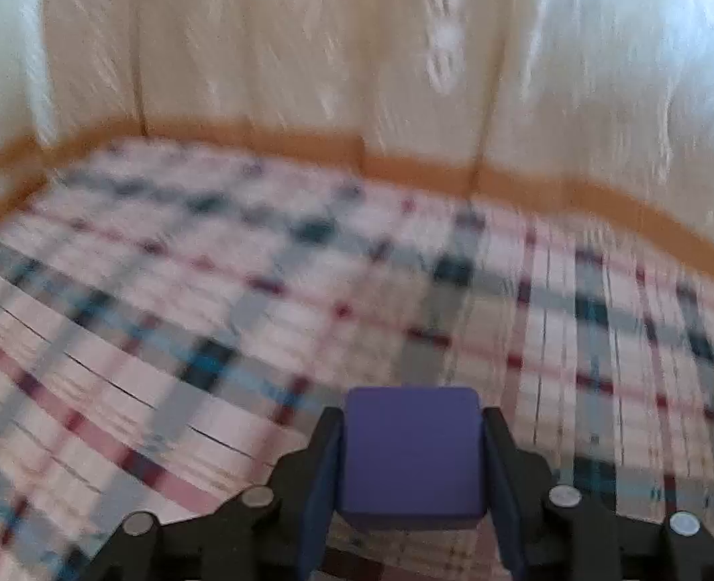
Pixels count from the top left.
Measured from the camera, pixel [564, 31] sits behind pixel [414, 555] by 7.1 cm.
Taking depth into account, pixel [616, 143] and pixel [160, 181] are 34.2 cm apart.
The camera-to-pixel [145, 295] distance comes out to 19.6 cm.
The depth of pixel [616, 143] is 23.4 cm.
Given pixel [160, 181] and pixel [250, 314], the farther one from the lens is pixel [160, 181].
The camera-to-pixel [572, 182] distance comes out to 25.9 cm.
